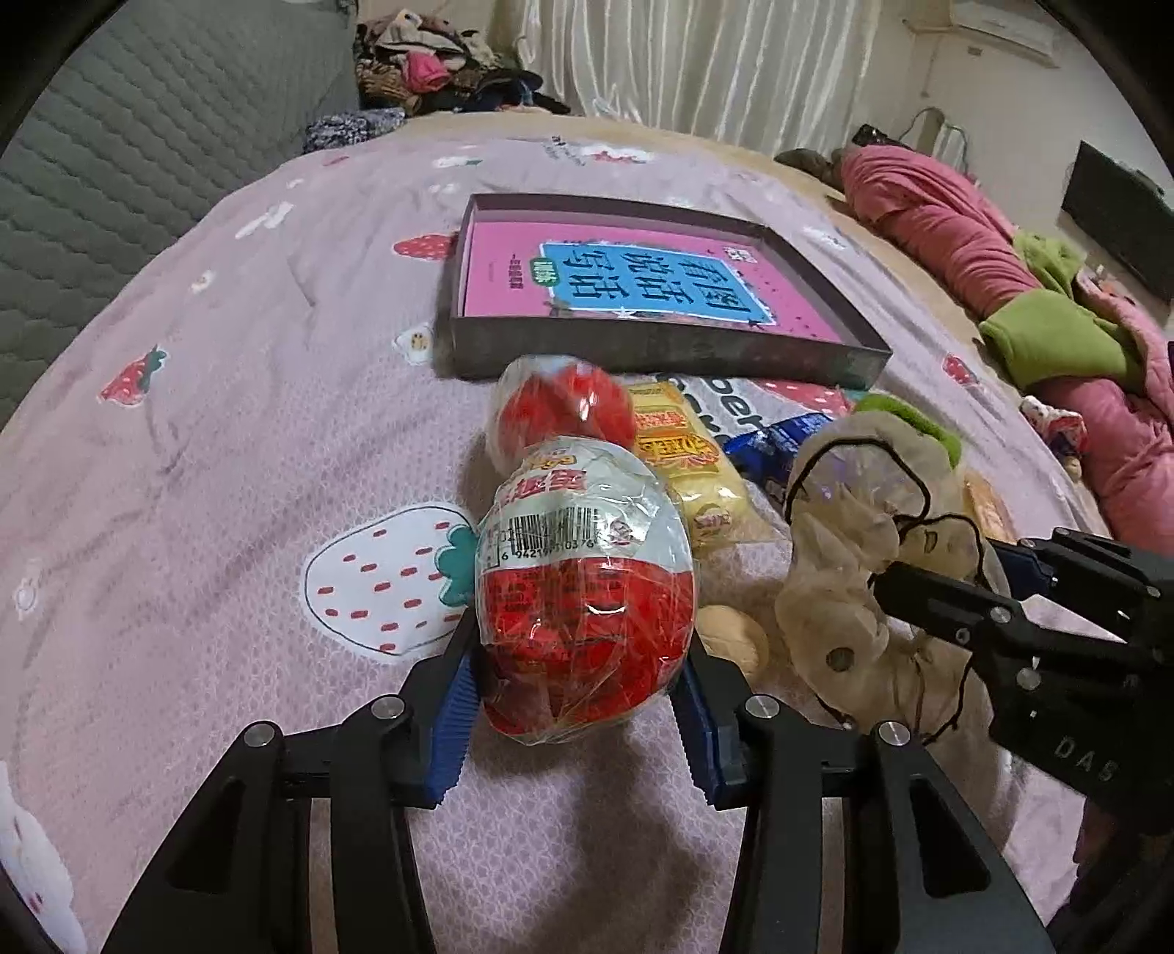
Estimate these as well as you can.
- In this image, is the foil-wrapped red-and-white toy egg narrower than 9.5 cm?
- yes
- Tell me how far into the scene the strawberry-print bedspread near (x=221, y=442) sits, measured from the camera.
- 16.9 cm
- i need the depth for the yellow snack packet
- 16.2 cm
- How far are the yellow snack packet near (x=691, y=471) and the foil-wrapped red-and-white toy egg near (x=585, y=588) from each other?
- 9.0 cm
